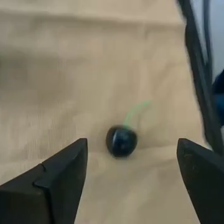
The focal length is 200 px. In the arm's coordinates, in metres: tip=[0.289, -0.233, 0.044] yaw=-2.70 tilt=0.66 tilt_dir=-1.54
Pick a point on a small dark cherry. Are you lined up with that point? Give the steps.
Small dark cherry: pixel (121, 141)
Going straight down, the gripper lands at: (115, 153)
Offset right in the image ≈ 0.003 m
Offset up in the image ≈ 0.009 m
Image right, in the arm's axes = (cos(yaw), sin(yaw)) = (cos(-2.70), sin(-2.70)) = (-0.904, -0.427)
Image up, in the arm's axes = (-sin(yaw), cos(yaw)) = (0.427, -0.904)
Move = offset right × image right + offset up × image up = 0.003 × (-0.904, -0.427) + 0.009 × (0.427, -0.904) = (0.001, -0.009) m
New position = tip + move = (0.289, -0.233) + (0.001, -0.009) = (0.290, -0.242) m
Distance to move = √(0.001² + (-0.009)²) = 0.009 m
Lined up (within 0.02 m)? 0.009 < 0.02, so yes
